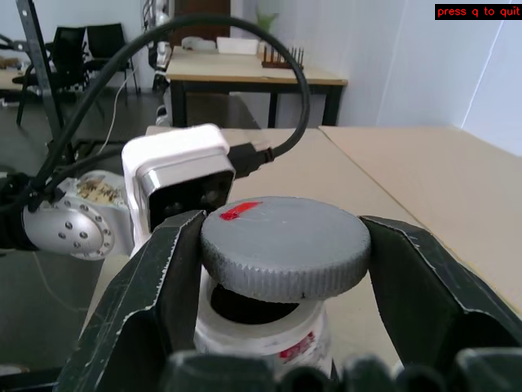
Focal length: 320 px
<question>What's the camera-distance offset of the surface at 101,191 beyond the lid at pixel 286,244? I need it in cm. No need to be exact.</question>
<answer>The surface at 101,191 sits 15 cm further back.</answer>
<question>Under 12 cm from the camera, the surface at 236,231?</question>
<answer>yes</answer>
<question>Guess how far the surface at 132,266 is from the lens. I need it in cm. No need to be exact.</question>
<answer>About 7 cm from the camera.</answer>
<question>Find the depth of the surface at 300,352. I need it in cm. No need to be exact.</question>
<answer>I'd say 10 cm.</answer>
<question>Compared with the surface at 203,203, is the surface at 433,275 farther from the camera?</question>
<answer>no</answer>
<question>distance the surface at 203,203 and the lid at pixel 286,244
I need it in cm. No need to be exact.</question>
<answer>The distance is about 8 cm.</answer>
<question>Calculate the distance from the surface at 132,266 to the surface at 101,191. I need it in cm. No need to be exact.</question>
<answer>roughly 19 cm</answer>
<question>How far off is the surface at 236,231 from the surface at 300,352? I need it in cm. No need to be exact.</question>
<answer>Estimated: 5 cm.</answer>
